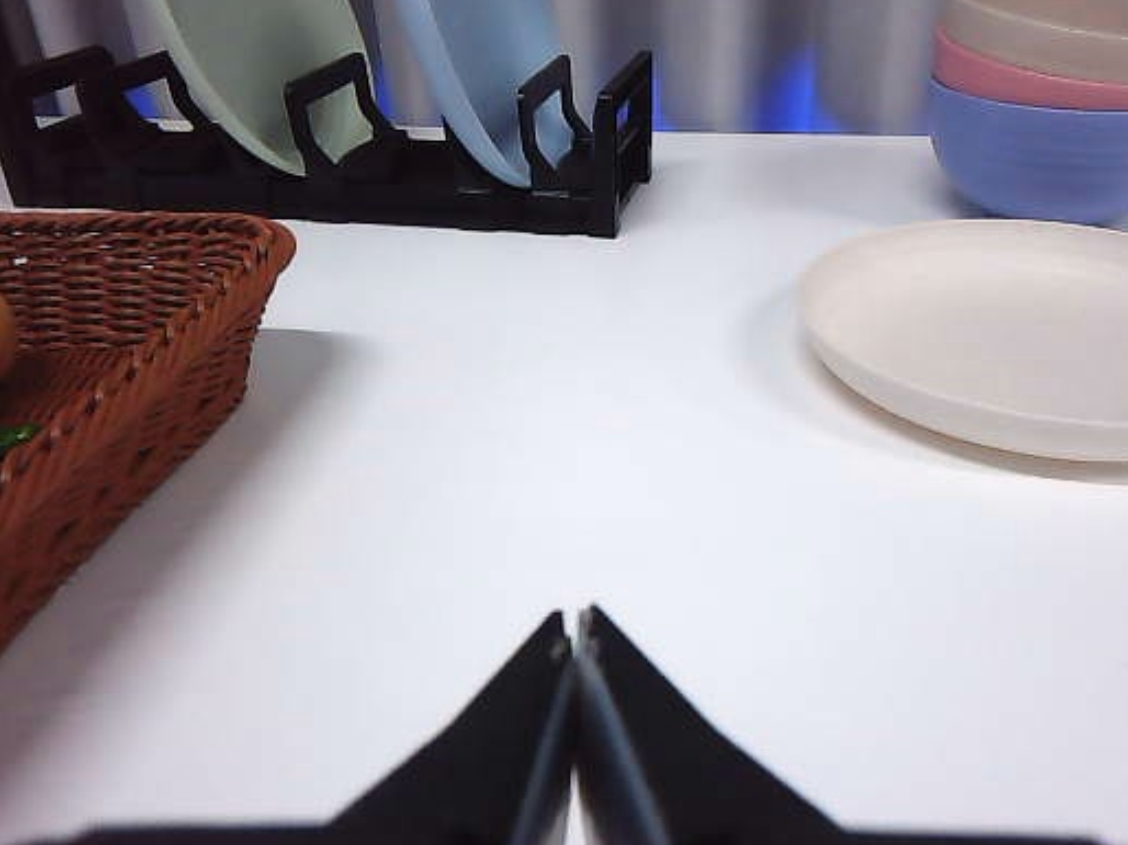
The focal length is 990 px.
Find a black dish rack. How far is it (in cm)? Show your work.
Location: (104, 156)
Edge pixels: (320, 220), (321, 69)
Span in pixels = sqrt((321 - 320)^2 + (220 - 69)^2) = 151 px
True span ≈ 9.0 cm
Distance = focal length * true span / span in pixels = 990 * 9.0 / 151 = 59.0 cm
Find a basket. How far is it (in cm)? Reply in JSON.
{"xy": [137, 306], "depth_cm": 41.4}
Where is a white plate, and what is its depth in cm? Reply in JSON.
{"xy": [1021, 336], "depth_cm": 42.9}
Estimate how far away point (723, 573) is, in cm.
30.9
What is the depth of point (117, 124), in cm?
64.8
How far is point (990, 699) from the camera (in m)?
0.26
